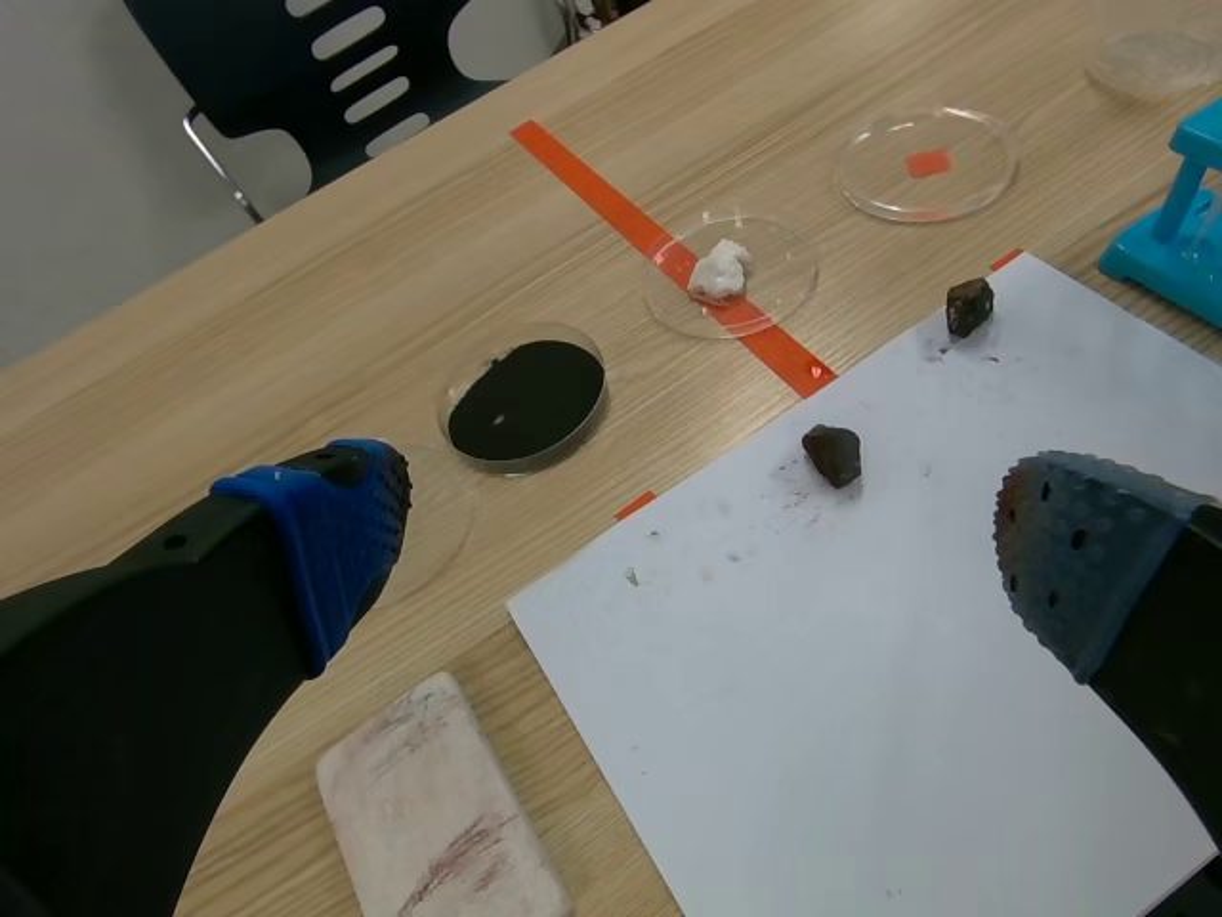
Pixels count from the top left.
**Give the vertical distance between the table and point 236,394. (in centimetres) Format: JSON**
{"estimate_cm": 0.0}

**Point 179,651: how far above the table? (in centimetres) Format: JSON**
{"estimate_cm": 20.4}

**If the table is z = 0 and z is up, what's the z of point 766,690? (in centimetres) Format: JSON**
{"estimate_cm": 0.0}

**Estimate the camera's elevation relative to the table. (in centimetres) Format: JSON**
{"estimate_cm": 26.2}

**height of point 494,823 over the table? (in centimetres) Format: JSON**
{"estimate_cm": 1.5}

